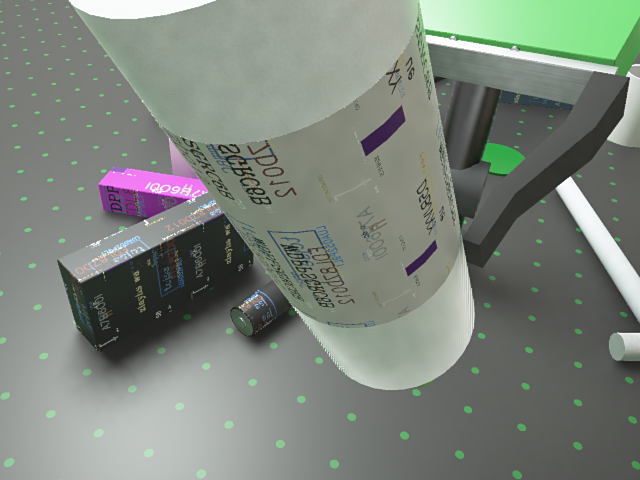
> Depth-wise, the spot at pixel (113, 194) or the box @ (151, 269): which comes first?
The box @ (151, 269)
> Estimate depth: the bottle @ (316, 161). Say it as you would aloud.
Sixteen centimetres
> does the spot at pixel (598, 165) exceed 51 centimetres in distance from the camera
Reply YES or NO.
YES
